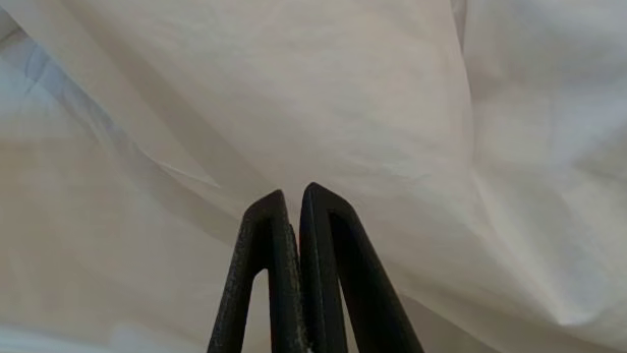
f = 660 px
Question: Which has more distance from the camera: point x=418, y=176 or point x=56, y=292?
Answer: Point x=56, y=292.

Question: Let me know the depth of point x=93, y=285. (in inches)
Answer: Around 20.0 in.

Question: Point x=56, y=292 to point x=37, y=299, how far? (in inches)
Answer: Around 0.9 in.

